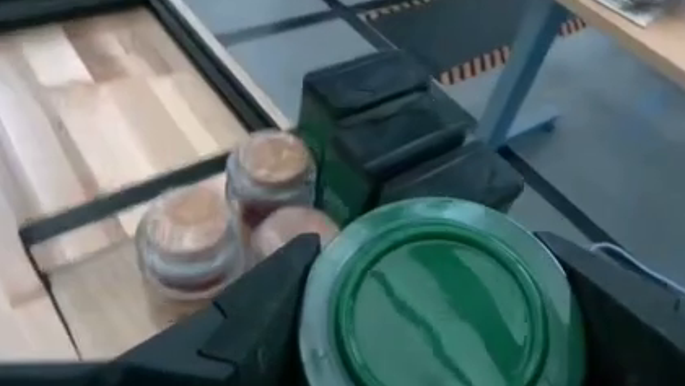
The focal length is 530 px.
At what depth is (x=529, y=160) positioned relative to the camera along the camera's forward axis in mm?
1740

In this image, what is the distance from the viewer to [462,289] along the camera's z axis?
0.268ft

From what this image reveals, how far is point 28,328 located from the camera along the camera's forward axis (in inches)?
14.89

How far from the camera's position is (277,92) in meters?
1.777

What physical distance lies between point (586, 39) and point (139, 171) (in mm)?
2373

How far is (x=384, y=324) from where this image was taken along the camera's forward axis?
0.080m

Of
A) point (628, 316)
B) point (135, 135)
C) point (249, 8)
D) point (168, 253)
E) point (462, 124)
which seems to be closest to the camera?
point (628, 316)

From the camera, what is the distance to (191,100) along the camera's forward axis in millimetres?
547

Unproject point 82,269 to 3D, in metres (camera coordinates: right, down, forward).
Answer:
(-0.117, 0.034, 0.249)

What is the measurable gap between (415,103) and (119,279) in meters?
0.156

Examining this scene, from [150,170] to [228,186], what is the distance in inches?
11.03

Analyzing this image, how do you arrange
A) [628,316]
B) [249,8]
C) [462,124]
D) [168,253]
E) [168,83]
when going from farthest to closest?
[249,8] > [168,83] > [462,124] > [168,253] > [628,316]

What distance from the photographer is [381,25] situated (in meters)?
2.134

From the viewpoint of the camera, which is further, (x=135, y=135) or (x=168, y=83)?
(x=168, y=83)

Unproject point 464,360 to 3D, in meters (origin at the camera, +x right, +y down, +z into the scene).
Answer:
(0.018, 0.024, 0.077)

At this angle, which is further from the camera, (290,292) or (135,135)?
(135,135)

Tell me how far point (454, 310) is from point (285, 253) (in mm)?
31

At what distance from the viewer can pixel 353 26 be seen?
209.5 centimetres

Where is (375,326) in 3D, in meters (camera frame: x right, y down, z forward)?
(0.005, 0.020, 0.080)

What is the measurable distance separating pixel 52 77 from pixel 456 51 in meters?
1.789

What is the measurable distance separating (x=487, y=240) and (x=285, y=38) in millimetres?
1995

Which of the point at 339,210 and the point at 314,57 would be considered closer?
the point at 339,210

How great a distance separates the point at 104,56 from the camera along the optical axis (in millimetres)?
568
